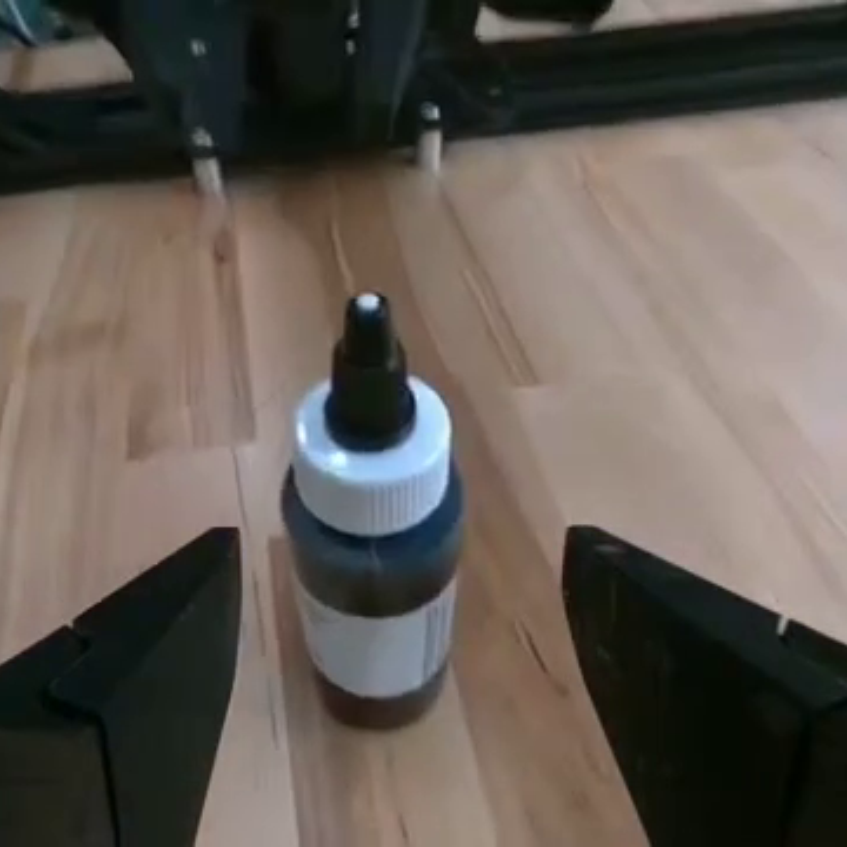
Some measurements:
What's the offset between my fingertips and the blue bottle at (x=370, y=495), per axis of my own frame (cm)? left 0.6cm, up 0.3cm, forward 1.4cm
